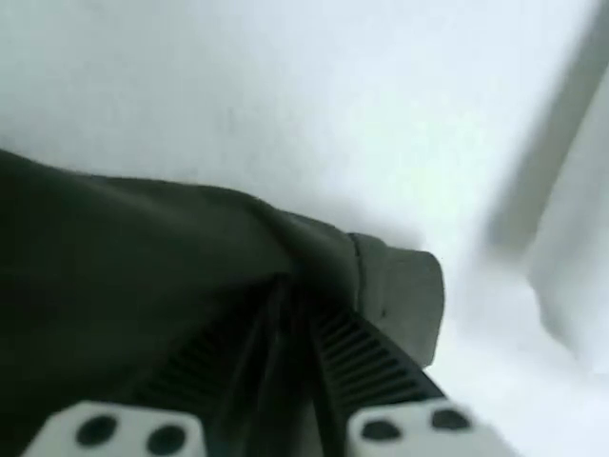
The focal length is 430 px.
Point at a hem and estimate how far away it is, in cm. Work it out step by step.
Location: (395, 287)
Edges: (358, 304), (443, 293)
Apparent span = sqrt((443 - 358)^2 + (304 - 293)^2) = 86 px
Real span: about 2.5 cm
Distance = focal length * real span / apparent span = 430 * 2.5 / 86 = 12.5 cm
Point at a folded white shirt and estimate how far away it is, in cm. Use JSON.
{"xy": [580, 258], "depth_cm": 9.7}
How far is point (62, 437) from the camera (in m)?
0.07
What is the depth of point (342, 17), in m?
0.10
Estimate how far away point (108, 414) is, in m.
0.07
